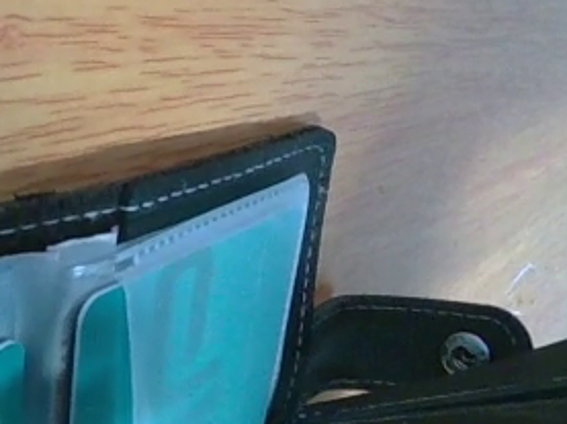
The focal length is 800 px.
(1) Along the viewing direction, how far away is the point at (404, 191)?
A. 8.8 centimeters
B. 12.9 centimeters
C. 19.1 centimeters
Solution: C. 19.1 centimeters
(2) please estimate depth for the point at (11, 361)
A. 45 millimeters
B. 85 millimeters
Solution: B. 85 millimeters
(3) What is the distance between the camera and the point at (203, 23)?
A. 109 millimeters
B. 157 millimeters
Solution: A. 109 millimeters
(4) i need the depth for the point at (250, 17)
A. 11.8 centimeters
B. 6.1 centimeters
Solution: A. 11.8 centimeters
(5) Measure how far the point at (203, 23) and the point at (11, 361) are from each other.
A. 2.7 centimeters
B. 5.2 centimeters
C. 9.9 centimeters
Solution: B. 5.2 centimeters
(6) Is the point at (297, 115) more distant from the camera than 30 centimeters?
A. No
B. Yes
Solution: A. No
